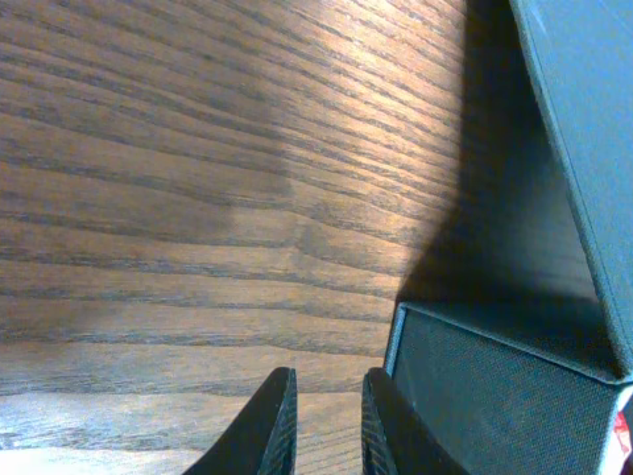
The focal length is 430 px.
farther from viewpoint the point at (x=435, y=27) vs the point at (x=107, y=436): The point at (x=435, y=27).
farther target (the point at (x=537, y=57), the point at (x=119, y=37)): The point at (x=537, y=57).
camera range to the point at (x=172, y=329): 12.2 cm.
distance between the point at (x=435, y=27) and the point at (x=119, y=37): 11.5 cm.
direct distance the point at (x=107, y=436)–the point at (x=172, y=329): 3.3 cm.
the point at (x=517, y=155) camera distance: 20.8 cm.
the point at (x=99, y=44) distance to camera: 10.1 cm.
